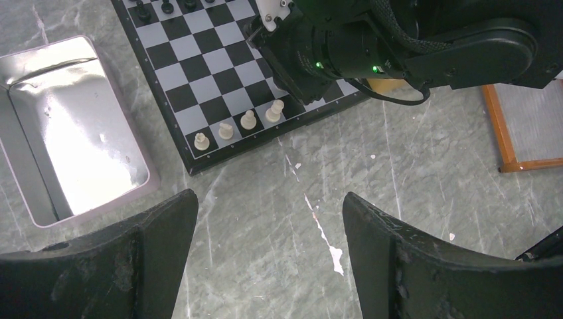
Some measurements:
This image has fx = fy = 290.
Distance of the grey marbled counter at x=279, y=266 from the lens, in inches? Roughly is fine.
14

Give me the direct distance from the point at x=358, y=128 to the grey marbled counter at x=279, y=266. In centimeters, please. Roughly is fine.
22

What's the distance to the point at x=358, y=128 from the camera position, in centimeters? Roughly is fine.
42

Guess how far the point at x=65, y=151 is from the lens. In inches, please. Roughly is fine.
13

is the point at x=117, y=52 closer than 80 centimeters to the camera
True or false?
True.

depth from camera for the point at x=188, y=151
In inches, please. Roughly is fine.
14

